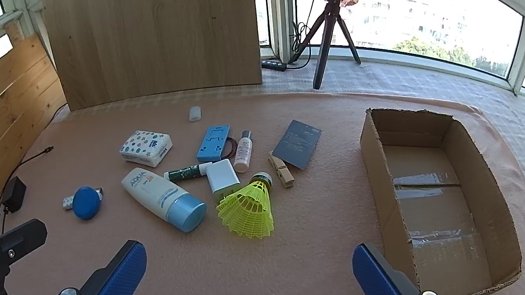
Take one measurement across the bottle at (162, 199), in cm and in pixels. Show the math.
Real span ≈ 4.5 cm
Endpoints: (153, 213), (173, 183)
Span in the image = sqrt((173 - 153)^2 + (213 - 183)^2) = 36 px
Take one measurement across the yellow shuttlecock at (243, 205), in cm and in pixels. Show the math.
Real span ≈ 5.8 cm
Endpoints: (216, 207), (270, 205)
Span in the image = sqrt((270 - 216)^2 + (207 - 205)^2) = 54 px
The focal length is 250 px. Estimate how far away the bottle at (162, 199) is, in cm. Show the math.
Depth = focal length * real span / span in the image = 250 * 4.5 / 36 = 31.2 cm
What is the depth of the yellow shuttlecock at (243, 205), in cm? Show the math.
Depth = focal length * real span / span in the image = 250 * 5.8 / 54 = 26.9 cm
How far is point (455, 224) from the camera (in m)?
0.227
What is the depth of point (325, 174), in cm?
31.4
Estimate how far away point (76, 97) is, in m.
0.531
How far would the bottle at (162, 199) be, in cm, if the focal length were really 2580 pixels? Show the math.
Depth = focal length * real span / span in the image = 2580 * 4.5 / 36 = 322.5 cm
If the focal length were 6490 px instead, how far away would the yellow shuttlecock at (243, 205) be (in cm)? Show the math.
Depth = focal length * real span / span in the image = 6490 * 5.8 / 54 = 697.1 cm
